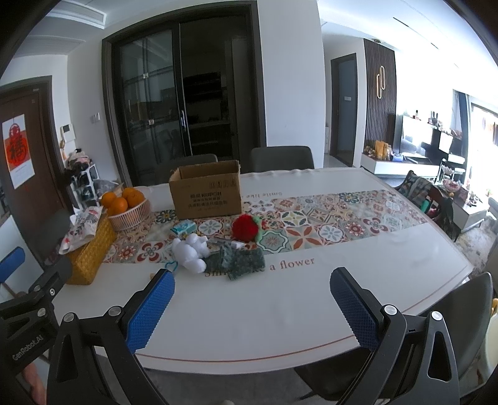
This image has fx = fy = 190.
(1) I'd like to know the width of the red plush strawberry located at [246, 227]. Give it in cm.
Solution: My estimate is 8 centimeters.
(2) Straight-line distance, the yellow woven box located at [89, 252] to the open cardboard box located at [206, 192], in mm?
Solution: The distance is about 427 millimeters.
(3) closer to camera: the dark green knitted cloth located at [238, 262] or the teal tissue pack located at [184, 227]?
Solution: I'd say the dark green knitted cloth.
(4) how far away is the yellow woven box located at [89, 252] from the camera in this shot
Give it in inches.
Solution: The depth is 16 inches.
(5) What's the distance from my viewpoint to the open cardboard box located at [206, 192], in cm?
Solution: Looks like 59 centimeters.
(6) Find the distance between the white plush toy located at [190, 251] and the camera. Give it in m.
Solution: Looks like 0.44 meters.
